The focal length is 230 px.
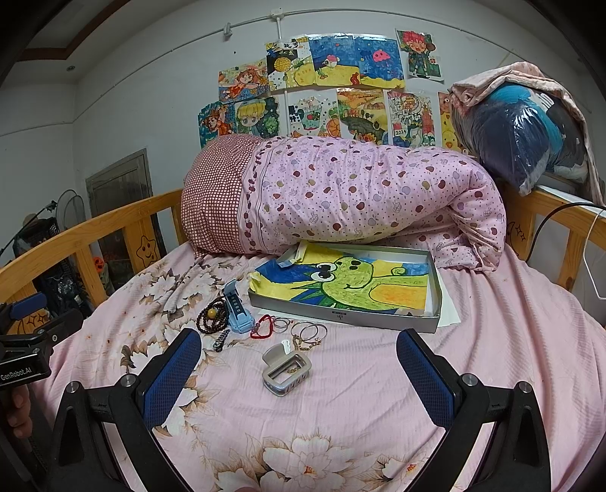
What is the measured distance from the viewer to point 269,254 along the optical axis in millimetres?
663

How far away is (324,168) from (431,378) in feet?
1.878

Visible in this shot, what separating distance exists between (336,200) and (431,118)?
1025mm

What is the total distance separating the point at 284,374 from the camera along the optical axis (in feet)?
0.949

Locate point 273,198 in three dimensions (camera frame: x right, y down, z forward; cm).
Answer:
(-6.3, -16.3, 56.1)

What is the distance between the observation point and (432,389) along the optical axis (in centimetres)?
6.8

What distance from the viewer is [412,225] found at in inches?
21.57

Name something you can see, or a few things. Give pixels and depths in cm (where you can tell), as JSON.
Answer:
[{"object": "tray", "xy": [341, 314], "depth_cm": 36.6}, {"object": "thin rings", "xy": [313, 331]}]

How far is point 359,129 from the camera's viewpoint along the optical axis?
105.5cm

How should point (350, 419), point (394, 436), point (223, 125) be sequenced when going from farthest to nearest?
point (223, 125), point (350, 419), point (394, 436)

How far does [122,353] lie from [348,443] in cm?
36.4

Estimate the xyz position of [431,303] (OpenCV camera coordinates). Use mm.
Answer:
(248, 74, 379)

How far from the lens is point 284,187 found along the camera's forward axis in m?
0.574

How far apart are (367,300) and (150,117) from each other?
1726 mm

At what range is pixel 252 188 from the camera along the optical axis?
581mm

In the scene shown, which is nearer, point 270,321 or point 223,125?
point 270,321

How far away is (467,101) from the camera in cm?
40.5

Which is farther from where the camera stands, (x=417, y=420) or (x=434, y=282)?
(x=434, y=282)
